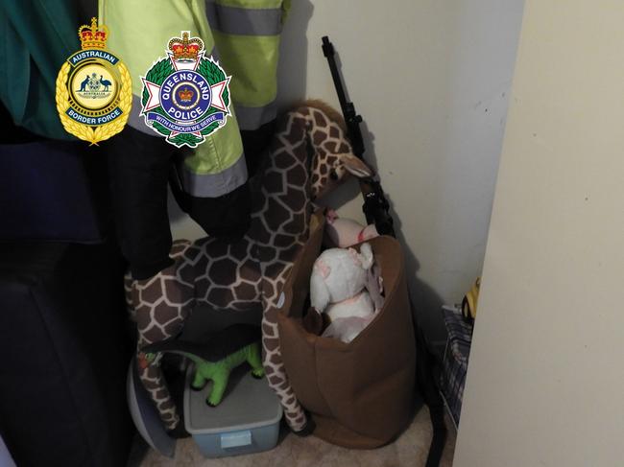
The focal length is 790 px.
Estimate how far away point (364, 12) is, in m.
1.873
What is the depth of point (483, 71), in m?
1.947
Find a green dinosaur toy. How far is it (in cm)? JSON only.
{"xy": [215, 358], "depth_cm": 208.7}
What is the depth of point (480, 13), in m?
1.879
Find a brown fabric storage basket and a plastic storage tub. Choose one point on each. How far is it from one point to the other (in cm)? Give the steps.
Brown fabric storage basket: at (357, 366), depth ≈ 189.4 cm
Plastic storage tub: at (233, 416), depth ≈ 209.3 cm
Offset across the image ≈ 35.5 cm
Depth offset = 209.3 − 189.4 = 19.9 cm
Distance = √(offset across the image² + depth offset²) = √(35.5² + 19.9²) = 40.7 cm
